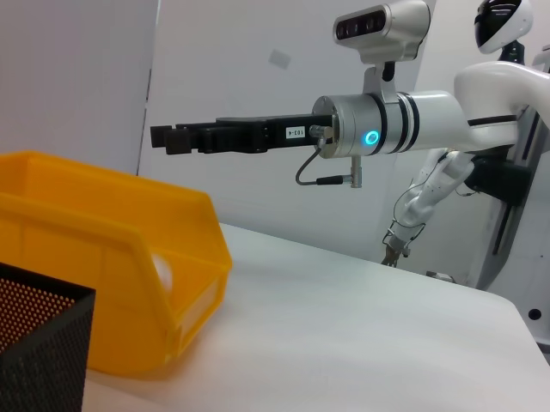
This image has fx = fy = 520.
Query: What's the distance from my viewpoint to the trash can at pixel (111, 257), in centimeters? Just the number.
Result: 36.0
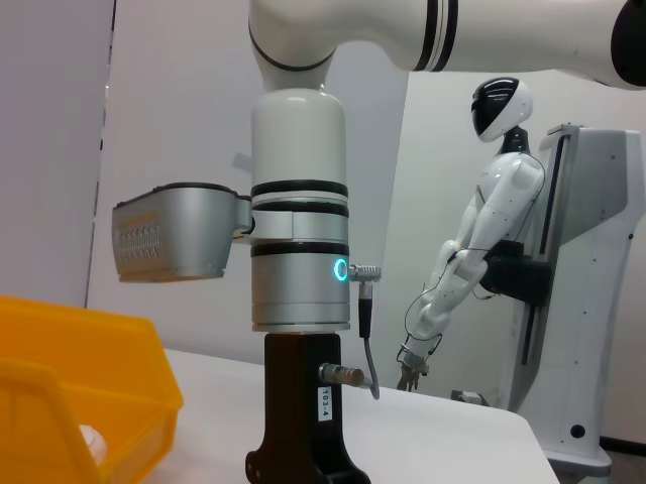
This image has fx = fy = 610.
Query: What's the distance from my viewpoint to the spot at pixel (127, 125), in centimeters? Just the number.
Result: 85.0
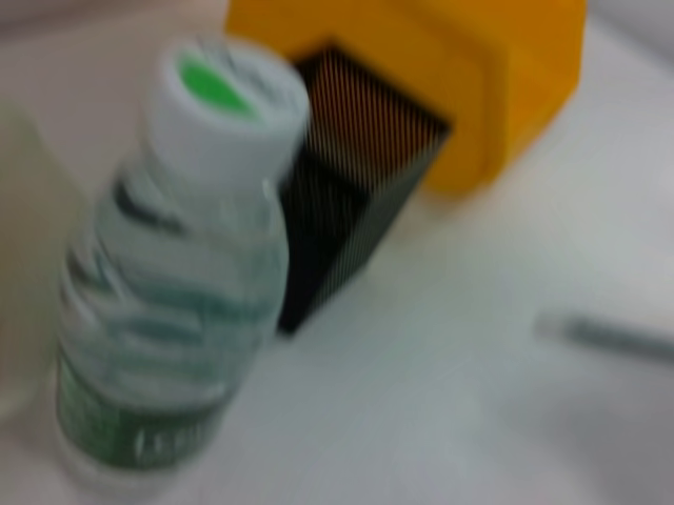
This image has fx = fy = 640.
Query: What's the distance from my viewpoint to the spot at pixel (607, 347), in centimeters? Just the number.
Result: 41.6
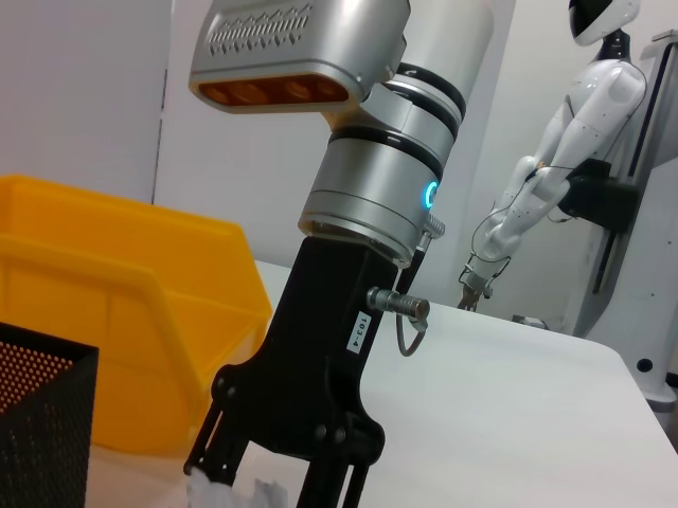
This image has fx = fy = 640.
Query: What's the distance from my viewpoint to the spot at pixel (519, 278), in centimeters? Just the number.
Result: 265.3
